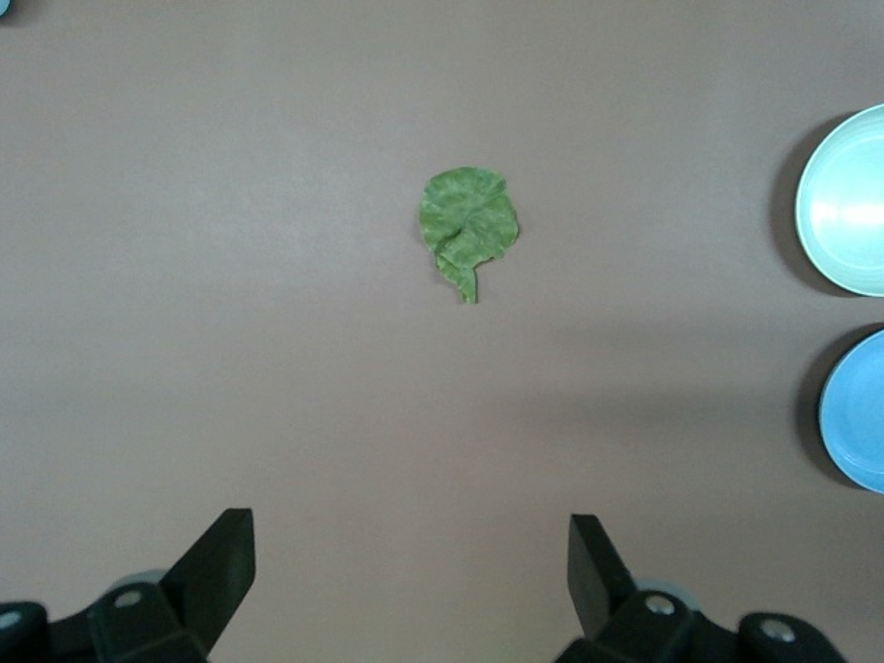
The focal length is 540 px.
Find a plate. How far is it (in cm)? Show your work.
Position in the image: (839, 200)
Endpoints: (839, 125), (839, 285)
Size in pixels = 285 - 125 = 160 px
Actual size ~ 16.5 cm
Depth = focal length * actual size / size in pixels = 540 * 16.5 / 160 = 55.7 cm
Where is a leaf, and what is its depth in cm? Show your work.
Position in the image: (467, 214)
Endpoints: (429, 247), (514, 219)
Size in pixels = sqrt((514 - 429)**2 + (247 - 219)**2) = 89 px
Actual size ~ 9.7 cm
Depth = focal length * actual size / size in pixels = 540 * 9.7 / 89 = 58.9 cm
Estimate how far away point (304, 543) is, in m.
0.64
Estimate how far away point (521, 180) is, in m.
0.58
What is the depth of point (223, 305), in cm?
61.2
